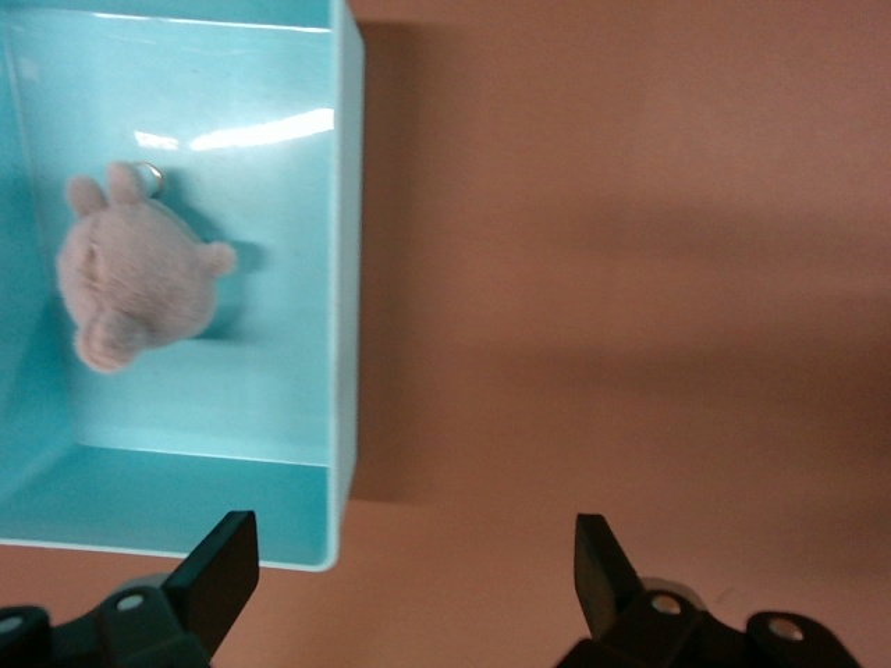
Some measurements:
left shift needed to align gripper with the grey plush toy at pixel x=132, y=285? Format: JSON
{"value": true}
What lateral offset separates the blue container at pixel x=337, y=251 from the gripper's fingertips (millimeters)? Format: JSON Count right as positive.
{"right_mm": -45}
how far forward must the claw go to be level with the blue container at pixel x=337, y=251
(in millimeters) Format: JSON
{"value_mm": 109}
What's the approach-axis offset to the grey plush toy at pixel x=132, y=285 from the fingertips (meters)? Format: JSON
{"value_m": 0.161}
